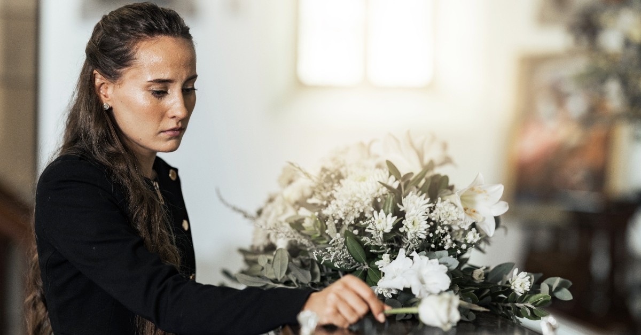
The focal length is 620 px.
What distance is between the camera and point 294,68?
3229 mm

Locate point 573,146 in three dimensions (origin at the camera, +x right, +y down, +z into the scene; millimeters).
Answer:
(1827, -150, 4504)

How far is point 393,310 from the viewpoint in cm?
102

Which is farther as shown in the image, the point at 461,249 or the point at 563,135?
the point at 563,135

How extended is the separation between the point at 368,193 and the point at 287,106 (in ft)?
6.45

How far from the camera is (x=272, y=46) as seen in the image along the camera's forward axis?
10.2 ft

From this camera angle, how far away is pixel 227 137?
2.97 m

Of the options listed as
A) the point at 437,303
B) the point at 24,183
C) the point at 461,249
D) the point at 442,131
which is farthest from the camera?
the point at 442,131

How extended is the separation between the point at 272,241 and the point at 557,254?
3346 mm

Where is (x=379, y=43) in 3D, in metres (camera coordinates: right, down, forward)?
(0.33, -0.70, 3.52)

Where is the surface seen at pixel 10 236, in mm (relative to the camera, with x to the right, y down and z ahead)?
(-1431, 318, 2877)

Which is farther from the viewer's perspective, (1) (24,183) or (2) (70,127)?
(1) (24,183)

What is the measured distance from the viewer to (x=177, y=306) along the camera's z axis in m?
1.03

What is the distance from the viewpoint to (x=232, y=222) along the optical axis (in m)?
2.98

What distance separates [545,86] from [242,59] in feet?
8.02

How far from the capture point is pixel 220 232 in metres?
2.97

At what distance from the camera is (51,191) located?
1170 millimetres

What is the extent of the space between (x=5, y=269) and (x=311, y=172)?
6.52 ft

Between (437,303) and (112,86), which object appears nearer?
(437,303)

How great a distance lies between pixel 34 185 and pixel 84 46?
1185 mm

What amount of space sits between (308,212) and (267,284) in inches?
7.8

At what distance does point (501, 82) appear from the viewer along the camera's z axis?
4.09 m

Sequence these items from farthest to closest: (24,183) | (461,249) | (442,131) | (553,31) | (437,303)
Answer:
(553,31) > (442,131) > (24,183) > (461,249) > (437,303)
